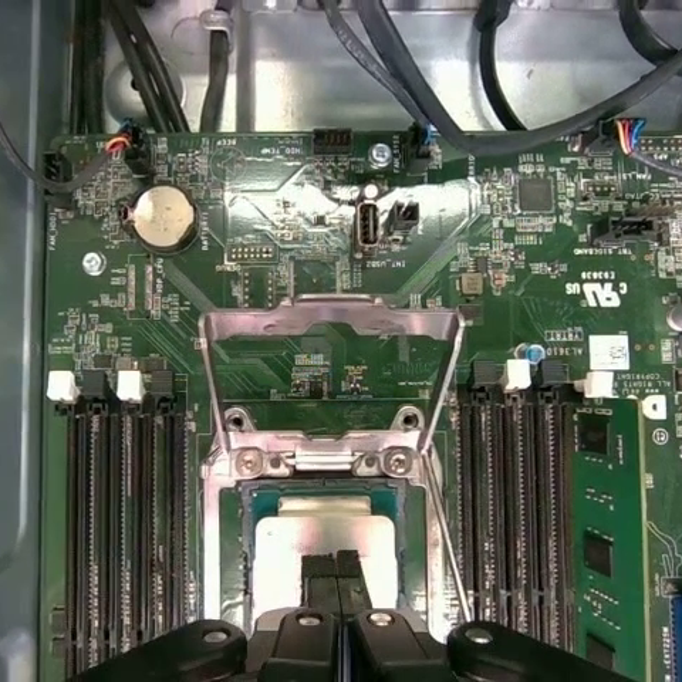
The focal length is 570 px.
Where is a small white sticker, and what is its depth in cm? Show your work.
Position in the image: (610, 355)
Endpoints: (590, 353), (628, 353)
Size in the image = 628 - 590 = 38 px
Actual size: about 1.3 cm
Distance = focal length * actual size / size in the image = 570 * 1.3 / 38 = 19.5 cm
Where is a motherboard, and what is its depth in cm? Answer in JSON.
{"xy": [361, 262], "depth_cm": 18.5}
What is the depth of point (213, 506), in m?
0.18
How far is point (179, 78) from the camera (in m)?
0.21
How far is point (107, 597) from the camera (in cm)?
17.6
